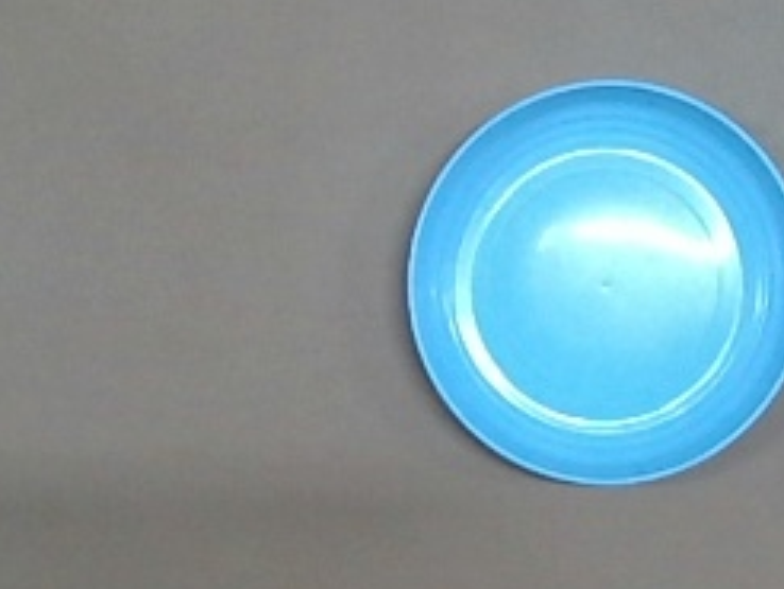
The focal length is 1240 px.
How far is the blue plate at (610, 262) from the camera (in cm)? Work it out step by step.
Physical size ≈ 19.5 cm
Opposite edges: (608, 84), (608, 482)
Apparent size = 482 - 84 = 398 px
Distance = focal length × physical size / apparent size = 1240 × 19.5 / 398 = 60.8 cm
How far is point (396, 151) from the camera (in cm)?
62.1
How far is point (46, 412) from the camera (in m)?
0.635
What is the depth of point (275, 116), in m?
0.619
